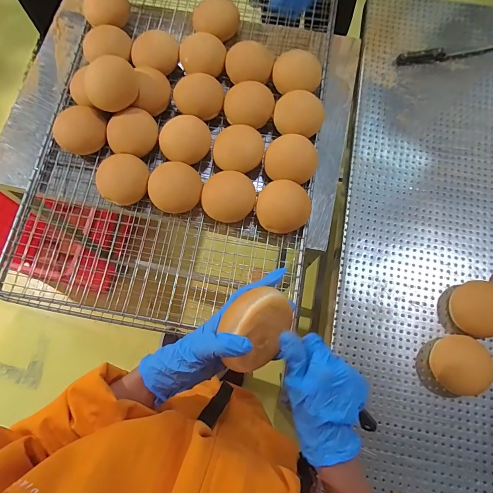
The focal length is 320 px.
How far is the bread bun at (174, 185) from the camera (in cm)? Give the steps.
Endpoints: (147, 188), (202, 188)
Physical span ≈ 10.4 cm
Apparent span = 202 − 147 = 55 px
Depth = focal length × physical span / apparent span = 320 × 10.4 / 55 = 60.5 cm
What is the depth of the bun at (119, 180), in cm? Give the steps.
Endpoints: (95, 177), (148, 177)
Physical span ≈ 10.3 cm
Apparent span = 148 − 95 = 53 px
Depth = focal length × physical span / apparent span = 320 × 10.3 / 53 = 62.2 cm
